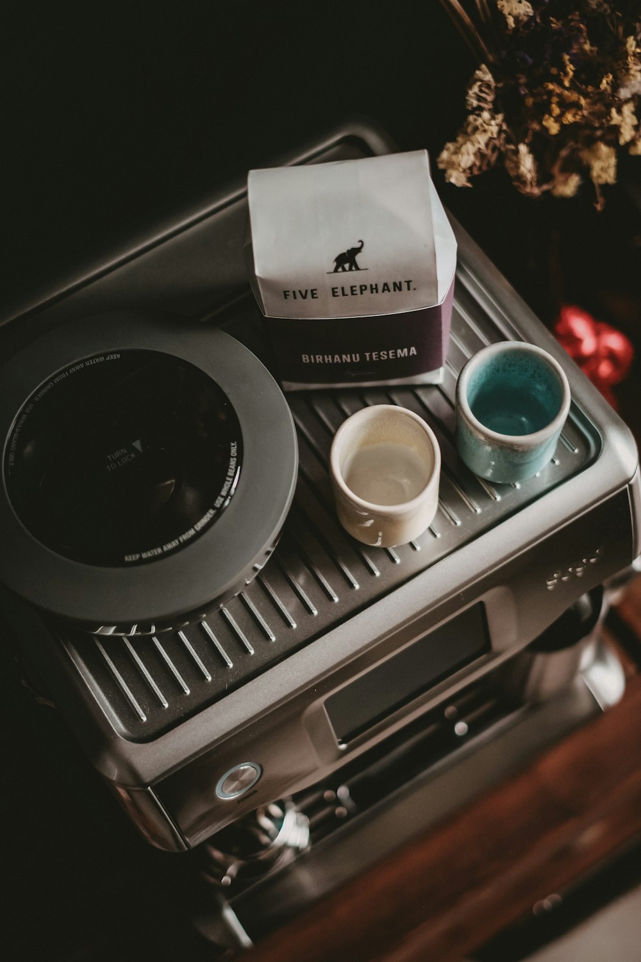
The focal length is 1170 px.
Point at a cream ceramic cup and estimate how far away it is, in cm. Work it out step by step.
Location: (385, 475)
Endpoints: (382, 404), (387, 546)
Span in pixels = √((387 - 382)² + (546 - 404)²) = 142 px
Actual span ≈ 7.5 cm
Depth = focal length × actual span / span in pixels = 1170 × 7.5 / 142 = 61.8 cm
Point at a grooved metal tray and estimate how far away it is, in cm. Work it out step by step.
Location: (318, 546)
Endpoints: (115, 723), (518, 335)
Span in pixels = √((518 - 115)² + (723 - 335)²) = 559 px
Actual span ≈ 29.3 cm
Depth = focal length × actual span / span in pixels = 1170 × 29.3 / 559 = 61.3 cm
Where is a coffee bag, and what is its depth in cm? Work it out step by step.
Location: (352, 271)
Endpoints: (327, 163), (379, 383)
Span in pixels = √((379 - 327)² + (383 - 163)²) = 226 px
Actual span ≈ 11.3 cm
Depth = focal length × actual span / span in pixels = 1170 × 11.3 / 226 = 58.5 cm
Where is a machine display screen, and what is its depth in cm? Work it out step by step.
Location: (407, 673)
Endpoints: (332, 725), (486, 623)
Span in pixels = √((486 - 332)² + (725 - 623)²) = 185 px
Actual span ≈ 10.3 cm
Depth = focal length × actual span / span in pixels = 1170 × 10.3 / 185 = 65.1 cm
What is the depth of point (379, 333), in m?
0.607
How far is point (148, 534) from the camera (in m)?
0.580
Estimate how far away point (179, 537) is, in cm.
57.8
